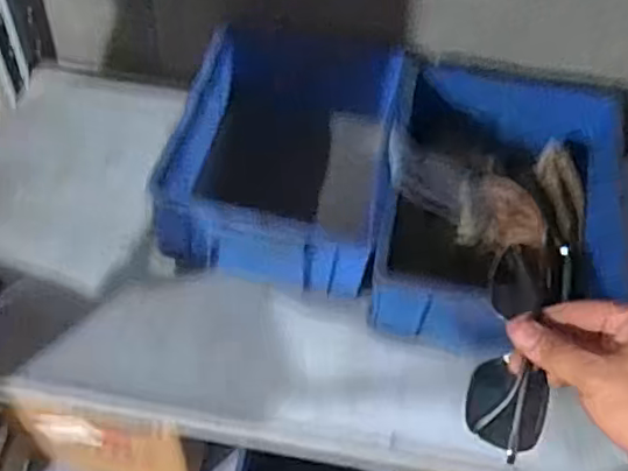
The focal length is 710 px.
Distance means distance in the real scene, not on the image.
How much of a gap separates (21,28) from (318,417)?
25.71 inches

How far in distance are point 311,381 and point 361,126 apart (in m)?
0.363

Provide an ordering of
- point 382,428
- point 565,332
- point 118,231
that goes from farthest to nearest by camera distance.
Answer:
point 118,231, point 382,428, point 565,332

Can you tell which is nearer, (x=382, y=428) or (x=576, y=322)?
(x=576, y=322)

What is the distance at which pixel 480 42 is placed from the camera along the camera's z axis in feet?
2.849

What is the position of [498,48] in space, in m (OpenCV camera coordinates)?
(0.225, -0.229, 0.868)

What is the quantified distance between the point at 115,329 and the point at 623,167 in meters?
0.614

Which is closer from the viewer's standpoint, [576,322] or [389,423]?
[576,322]

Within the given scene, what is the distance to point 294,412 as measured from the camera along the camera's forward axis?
2.525ft

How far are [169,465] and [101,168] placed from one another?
550 millimetres

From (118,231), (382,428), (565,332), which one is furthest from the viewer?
(118,231)

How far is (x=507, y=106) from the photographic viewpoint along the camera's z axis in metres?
0.895

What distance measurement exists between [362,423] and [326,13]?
1.664ft

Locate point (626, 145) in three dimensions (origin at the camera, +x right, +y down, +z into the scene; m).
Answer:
(0.364, -0.105, 0.829)

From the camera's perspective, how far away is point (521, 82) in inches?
34.73

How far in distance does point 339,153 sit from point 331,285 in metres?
0.218

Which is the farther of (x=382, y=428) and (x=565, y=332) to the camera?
(x=382, y=428)

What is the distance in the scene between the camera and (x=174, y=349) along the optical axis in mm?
787

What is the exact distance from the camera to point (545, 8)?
0.838 metres

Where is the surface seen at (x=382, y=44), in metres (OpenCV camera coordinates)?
(0.091, -0.253, 0.939)

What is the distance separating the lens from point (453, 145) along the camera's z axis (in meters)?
0.914

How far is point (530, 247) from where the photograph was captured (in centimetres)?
79.7

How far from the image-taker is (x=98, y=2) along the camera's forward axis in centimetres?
96.1
